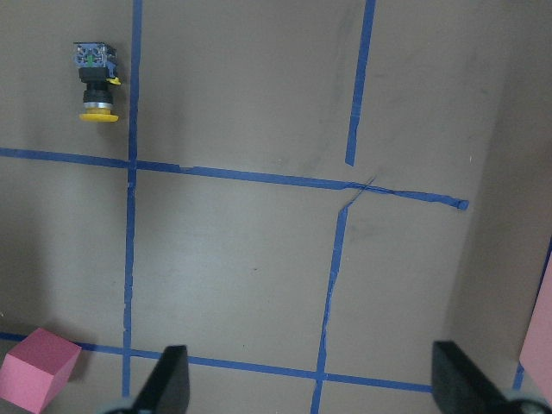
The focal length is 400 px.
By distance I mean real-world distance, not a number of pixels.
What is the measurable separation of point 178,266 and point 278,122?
204 millimetres

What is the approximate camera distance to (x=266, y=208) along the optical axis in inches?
17.91

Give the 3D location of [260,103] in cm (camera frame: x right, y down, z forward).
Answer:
(-1.8, -11.4, 43.5)

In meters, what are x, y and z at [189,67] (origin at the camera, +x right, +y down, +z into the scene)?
(-0.095, -0.152, 0.433)

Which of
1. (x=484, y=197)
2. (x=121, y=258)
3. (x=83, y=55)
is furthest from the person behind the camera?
(x=121, y=258)

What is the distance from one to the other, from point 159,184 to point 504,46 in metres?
0.396

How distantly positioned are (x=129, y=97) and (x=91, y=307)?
25.6 centimetres

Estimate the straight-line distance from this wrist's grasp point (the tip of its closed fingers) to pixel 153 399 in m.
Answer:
0.068

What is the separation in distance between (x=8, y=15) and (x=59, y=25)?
0.192 feet

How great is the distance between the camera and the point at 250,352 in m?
0.487

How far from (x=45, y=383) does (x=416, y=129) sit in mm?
496

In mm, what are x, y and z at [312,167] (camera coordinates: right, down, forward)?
(39, -45, 444)

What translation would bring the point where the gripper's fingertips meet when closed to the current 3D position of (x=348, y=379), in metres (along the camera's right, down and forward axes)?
(0.074, 0.150, 0.326)

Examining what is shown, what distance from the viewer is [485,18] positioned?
0.406 metres

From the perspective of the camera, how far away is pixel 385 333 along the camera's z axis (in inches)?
18.65

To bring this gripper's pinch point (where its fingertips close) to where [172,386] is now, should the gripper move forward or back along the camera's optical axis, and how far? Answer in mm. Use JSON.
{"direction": "back", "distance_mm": 35}

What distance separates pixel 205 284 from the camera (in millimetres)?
475

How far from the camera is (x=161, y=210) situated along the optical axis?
0.462 metres

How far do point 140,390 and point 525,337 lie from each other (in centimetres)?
47.1

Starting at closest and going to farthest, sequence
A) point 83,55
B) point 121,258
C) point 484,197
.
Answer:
point 83,55, point 484,197, point 121,258

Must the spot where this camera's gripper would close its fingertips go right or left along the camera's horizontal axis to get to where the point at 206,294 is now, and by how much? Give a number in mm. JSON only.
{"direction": "left", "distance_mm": 96}

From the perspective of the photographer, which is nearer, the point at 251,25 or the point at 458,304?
the point at 251,25

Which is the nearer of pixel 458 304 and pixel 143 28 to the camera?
pixel 143 28

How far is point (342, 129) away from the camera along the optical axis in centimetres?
43.5

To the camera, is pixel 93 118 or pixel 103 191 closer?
pixel 93 118

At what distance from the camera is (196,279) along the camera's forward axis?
0.475 m

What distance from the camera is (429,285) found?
460 millimetres
